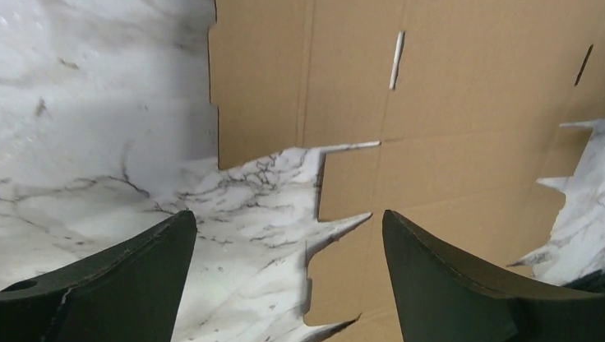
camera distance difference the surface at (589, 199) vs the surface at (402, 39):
18 cm
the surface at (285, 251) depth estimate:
21 cm
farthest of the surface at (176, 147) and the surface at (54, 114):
the surface at (176, 147)
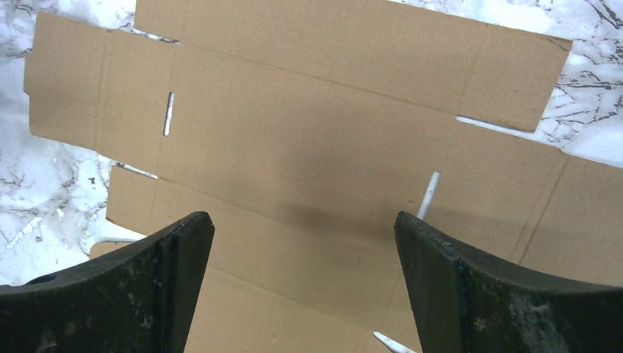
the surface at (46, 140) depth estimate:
25 cm
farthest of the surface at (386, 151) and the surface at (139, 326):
the surface at (386, 151)
